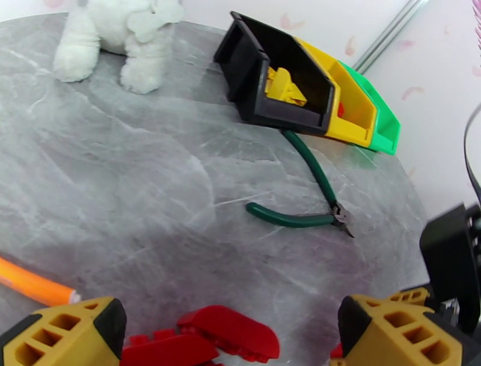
<question>Looking at the gripper, is the orange stick located at (33, 286) off to its left or its right?
a. right
b. left</question>
<answer>b.</answer>
<question>In the eye-in-hand camera, how far vertically is the orange stick located at (33, 286) from the gripper's approach line?</question>
<answer>Down 0.5 in.</answer>
